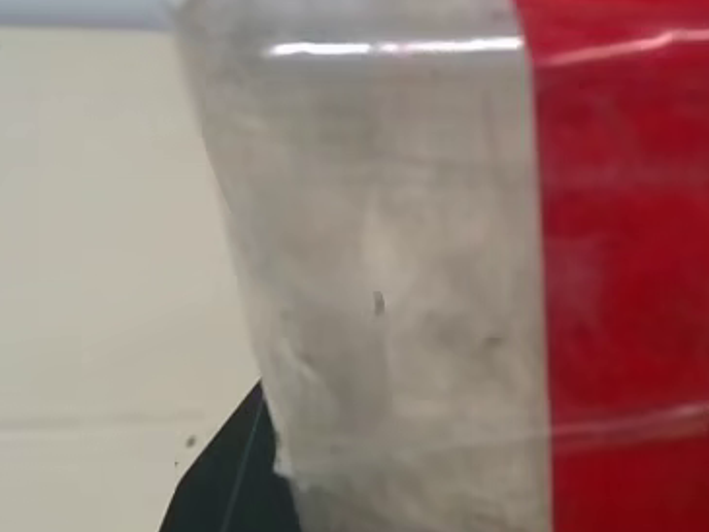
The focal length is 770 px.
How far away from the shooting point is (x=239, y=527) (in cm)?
6.6

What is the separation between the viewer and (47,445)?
226 millimetres

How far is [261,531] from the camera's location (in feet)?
0.211

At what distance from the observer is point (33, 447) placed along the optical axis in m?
0.225
